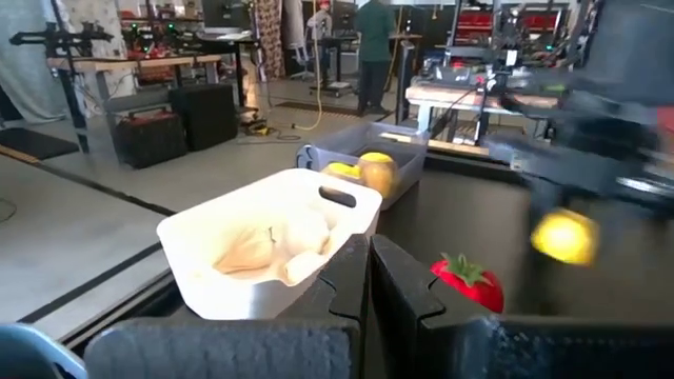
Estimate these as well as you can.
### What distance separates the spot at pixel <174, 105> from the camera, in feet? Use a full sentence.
The camera's distance to the spot at pixel <174, 105> comes out to 11.0 ft.

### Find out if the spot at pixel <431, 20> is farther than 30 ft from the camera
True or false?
False.

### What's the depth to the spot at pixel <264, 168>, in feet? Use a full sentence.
From the look of it, the spot at pixel <264, 168> is 9.8 ft from the camera.

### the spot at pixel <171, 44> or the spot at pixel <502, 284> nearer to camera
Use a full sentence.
Of the spot at pixel <171, 44> and the spot at pixel <502, 284>, the lower depth value goes to the spot at pixel <502, 284>.

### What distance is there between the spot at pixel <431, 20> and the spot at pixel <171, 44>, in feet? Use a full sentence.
The actual distance between the spot at pixel <431, 20> and the spot at pixel <171, 44> is close to 10.7 ft.

